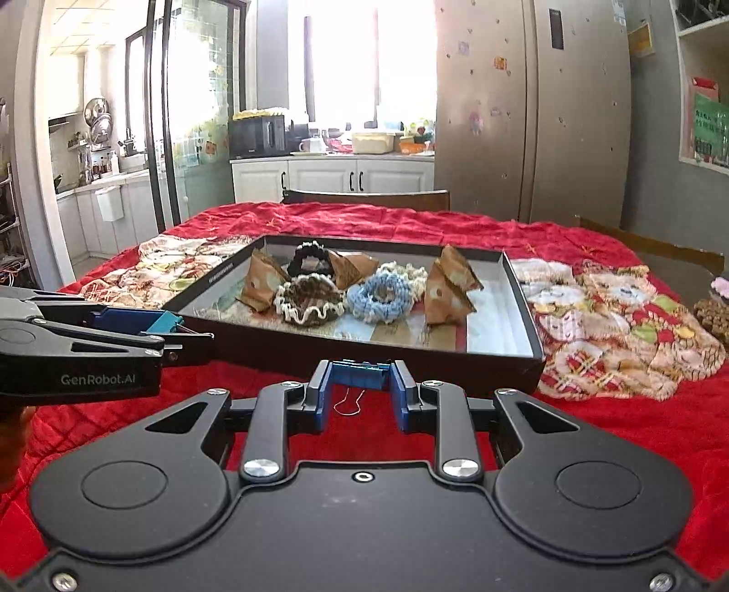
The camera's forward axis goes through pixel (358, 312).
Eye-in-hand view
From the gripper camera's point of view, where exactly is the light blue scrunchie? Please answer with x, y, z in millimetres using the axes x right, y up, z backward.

[3, -19, -312]

